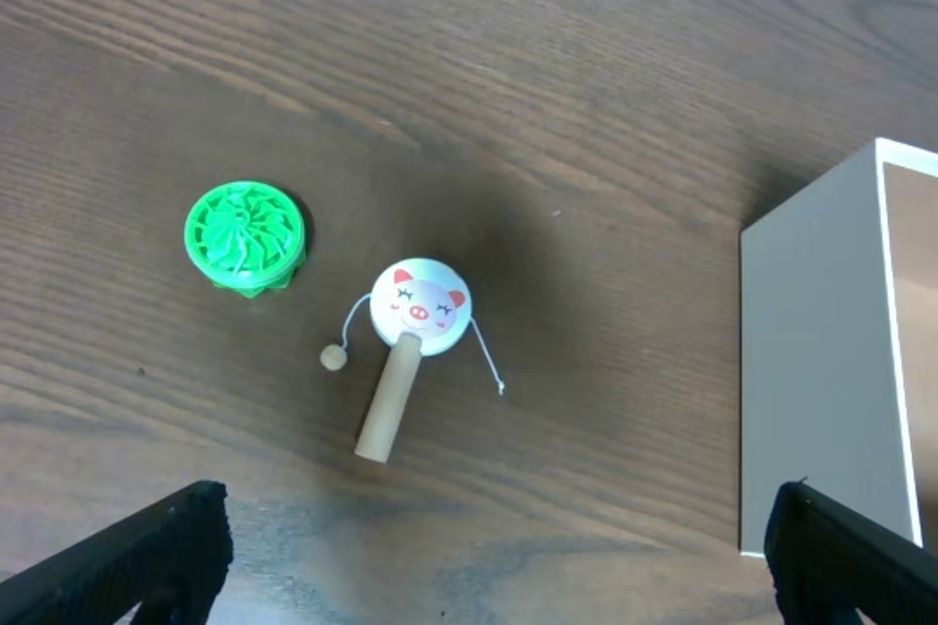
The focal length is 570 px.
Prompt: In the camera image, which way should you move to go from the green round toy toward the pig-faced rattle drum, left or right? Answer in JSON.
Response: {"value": "right"}

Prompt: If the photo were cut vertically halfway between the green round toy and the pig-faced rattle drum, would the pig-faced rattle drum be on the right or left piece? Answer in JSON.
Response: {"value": "right"}

